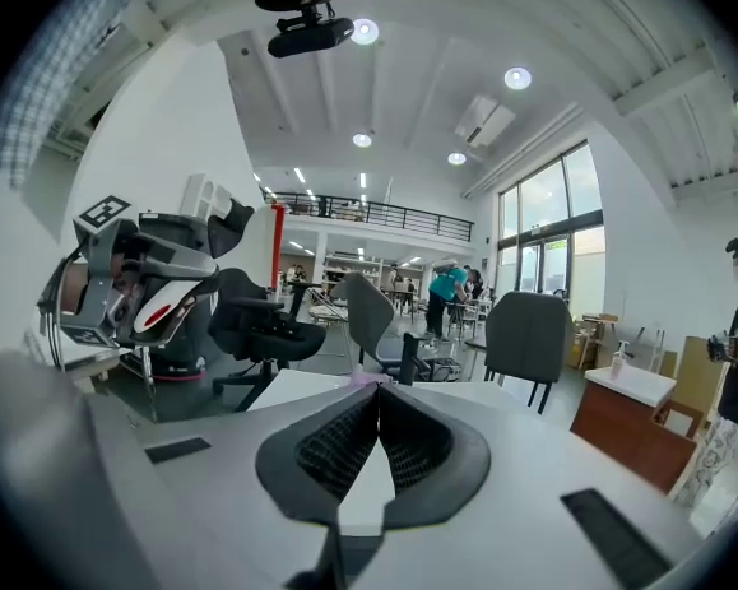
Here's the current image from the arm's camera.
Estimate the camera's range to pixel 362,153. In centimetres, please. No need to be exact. ~517 cm
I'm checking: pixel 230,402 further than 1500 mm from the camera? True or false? False
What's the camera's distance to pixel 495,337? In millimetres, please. ~819 mm
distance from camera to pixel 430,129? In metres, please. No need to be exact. ~4.16 m
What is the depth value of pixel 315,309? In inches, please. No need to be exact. ~64 in
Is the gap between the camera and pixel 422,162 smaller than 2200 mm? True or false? False
